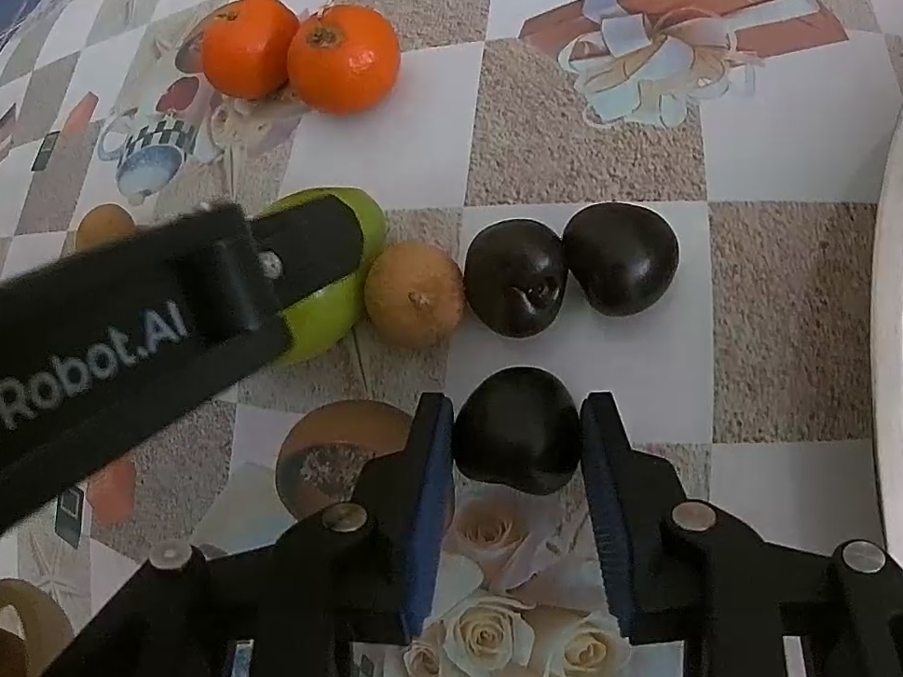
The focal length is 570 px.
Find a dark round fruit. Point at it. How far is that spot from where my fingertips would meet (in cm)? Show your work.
Where the fingertips would meet: at (514, 421), depth ≈ 12.9 cm
Dark round fruit: at (618, 247), depth ≈ 12.4 cm
Ahead = object depth − fingertip depth = 12.4 − 12.9 = -0.5 cm
Right of the fingertips ≈ 2.3 cm
Down from the fingertips ≈ -4.0 cm
Total distance = √(ahead² + right² + down²) = √((-0.5)² + 2.3² + (-4.0)²) = 4.6 cm
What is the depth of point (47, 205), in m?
0.222
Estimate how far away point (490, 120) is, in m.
0.167
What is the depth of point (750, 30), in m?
0.157
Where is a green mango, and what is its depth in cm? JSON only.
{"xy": [318, 319], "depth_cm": 13.3}
